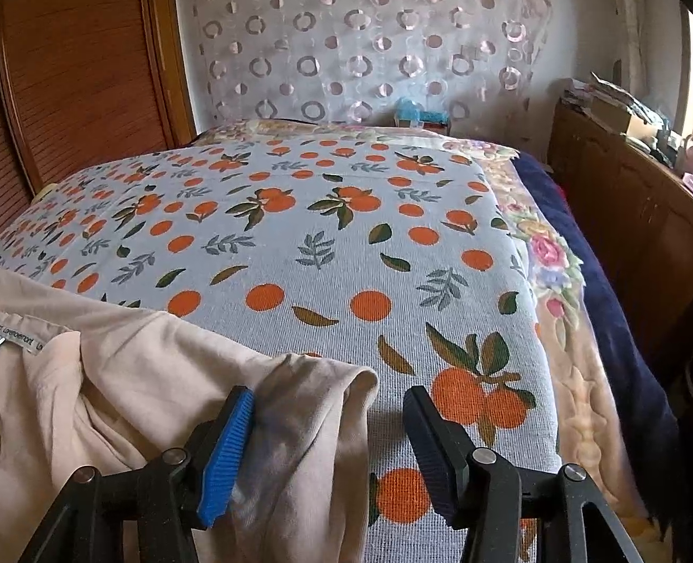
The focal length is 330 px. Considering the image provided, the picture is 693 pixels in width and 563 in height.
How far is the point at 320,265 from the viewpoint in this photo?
0.564ft

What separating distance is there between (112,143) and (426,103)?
5.466 feet

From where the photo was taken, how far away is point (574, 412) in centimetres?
34.2

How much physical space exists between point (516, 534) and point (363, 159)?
0.935 feet

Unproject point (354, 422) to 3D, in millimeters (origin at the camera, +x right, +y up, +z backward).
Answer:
(3, -44, -98)

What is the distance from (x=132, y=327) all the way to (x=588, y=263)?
0.76 metres

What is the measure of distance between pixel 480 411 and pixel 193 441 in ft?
0.32

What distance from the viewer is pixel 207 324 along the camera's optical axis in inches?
5.58

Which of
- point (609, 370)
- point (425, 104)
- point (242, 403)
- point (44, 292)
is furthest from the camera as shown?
point (425, 104)

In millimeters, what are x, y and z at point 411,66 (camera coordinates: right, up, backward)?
(397, 1280, -1639)

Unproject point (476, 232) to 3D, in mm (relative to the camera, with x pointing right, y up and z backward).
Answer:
(81, 31, -195)

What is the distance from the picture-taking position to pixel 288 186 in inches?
9.63

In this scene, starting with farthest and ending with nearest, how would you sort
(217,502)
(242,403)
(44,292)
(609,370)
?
1. (609,370)
2. (44,292)
3. (242,403)
4. (217,502)

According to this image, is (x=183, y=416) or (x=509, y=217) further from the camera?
(x=509, y=217)

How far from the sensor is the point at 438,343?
0.13 m

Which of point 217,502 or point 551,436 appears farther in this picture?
point 551,436

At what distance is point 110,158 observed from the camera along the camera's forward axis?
2.894ft

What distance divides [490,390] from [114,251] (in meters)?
0.24

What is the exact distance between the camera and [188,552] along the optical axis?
0.04m

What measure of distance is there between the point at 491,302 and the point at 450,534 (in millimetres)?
106

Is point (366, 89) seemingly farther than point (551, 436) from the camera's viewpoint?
Yes

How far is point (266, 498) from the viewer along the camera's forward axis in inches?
3.13

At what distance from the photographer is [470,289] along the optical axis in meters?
0.16
